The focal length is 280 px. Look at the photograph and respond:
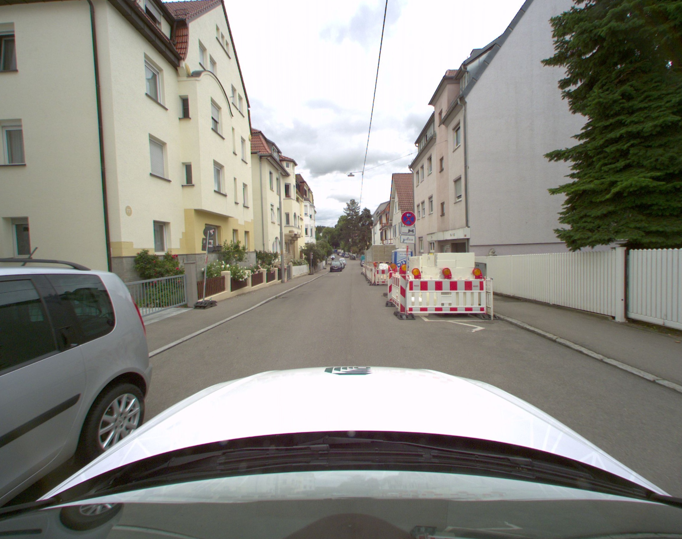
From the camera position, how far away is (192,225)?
1368 cm

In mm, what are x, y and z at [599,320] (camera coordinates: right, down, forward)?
(6005, 1157, 6490)

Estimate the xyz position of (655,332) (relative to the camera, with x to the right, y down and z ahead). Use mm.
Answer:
(6067, 1198, 5394)

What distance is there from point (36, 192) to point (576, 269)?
17.4m

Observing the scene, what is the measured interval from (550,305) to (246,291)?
1297cm

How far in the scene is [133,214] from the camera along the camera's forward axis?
10.5m

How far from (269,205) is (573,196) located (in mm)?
23060

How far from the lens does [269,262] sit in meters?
22.3

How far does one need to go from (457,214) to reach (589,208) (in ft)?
27.8

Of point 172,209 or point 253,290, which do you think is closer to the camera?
point 172,209

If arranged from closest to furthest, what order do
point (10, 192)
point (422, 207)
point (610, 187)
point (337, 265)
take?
point (610, 187), point (10, 192), point (422, 207), point (337, 265)

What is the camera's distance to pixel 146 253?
1069cm

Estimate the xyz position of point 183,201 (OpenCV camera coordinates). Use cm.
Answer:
(-762, -323, 1360)

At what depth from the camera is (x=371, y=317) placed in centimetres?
776

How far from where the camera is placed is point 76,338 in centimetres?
212

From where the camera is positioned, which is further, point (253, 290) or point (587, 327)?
point (253, 290)

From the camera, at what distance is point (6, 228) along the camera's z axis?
10.2 metres

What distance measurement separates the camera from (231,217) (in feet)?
55.4

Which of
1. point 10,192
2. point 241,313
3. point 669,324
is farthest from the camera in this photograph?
point 10,192

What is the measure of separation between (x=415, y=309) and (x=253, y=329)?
425cm

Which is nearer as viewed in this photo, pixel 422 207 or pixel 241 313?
pixel 241 313

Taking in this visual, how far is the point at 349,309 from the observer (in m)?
9.15

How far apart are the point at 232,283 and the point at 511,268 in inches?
468
